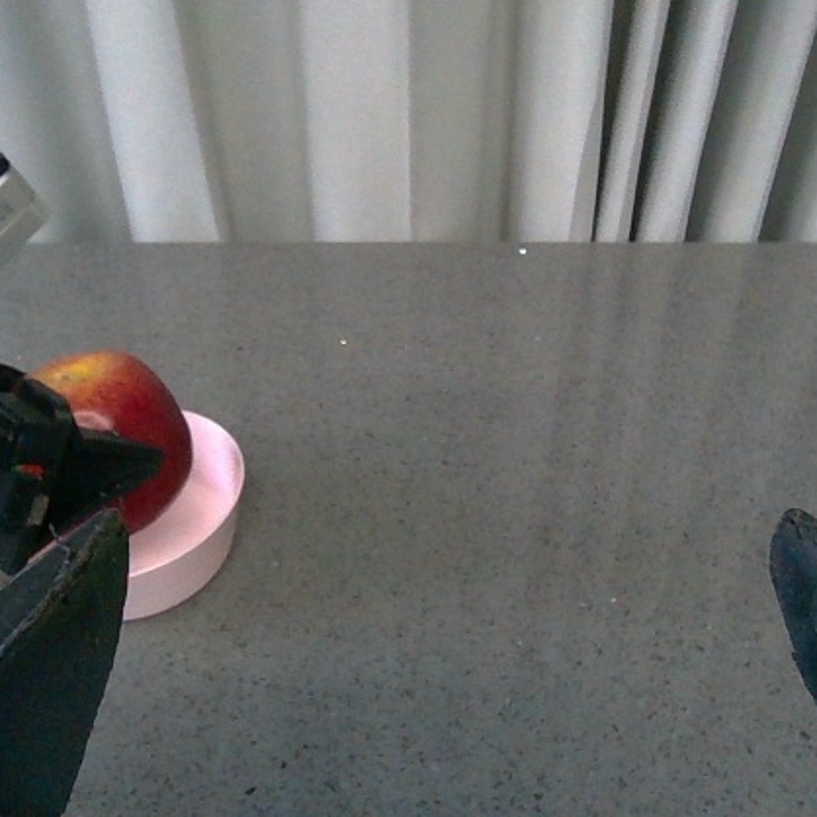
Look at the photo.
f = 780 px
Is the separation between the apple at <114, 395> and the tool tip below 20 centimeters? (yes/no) No
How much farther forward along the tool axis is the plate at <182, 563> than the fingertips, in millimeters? About 186 millimeters
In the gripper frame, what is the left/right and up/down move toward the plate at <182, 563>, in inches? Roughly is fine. 4 inches left and 8 inches down
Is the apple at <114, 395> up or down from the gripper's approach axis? Down
